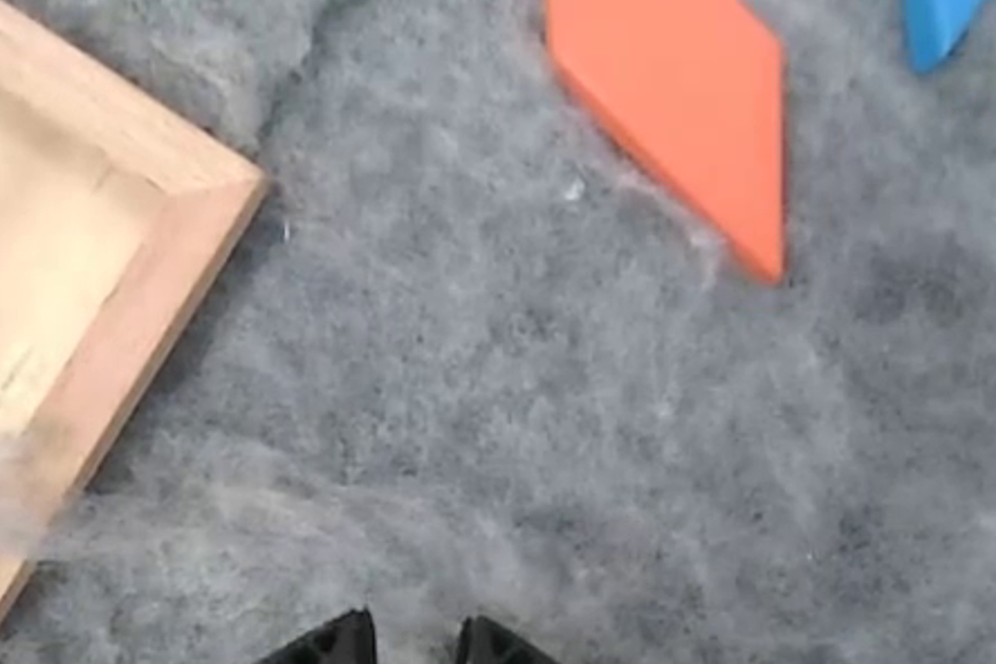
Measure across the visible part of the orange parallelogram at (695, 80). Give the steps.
Physical size ≈ 2.8 cm
Edge pixels: (624, 150), (760, 19)
Size in the image = √((760 − 624)² + (150 − 19)²) = 189 px
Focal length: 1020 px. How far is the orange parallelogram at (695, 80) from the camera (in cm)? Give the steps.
Distance = focal length × physical size / size in the image = 1020 × 2.8 / 189 = 15.1 cm
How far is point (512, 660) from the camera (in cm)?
12.5
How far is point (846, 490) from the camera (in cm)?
16.6
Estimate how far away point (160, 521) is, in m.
0.15
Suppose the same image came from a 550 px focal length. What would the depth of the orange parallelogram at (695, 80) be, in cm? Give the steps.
Distance = focal length × physical size / size in the image = 550 × 2.8 / 189 = 8.1 cm
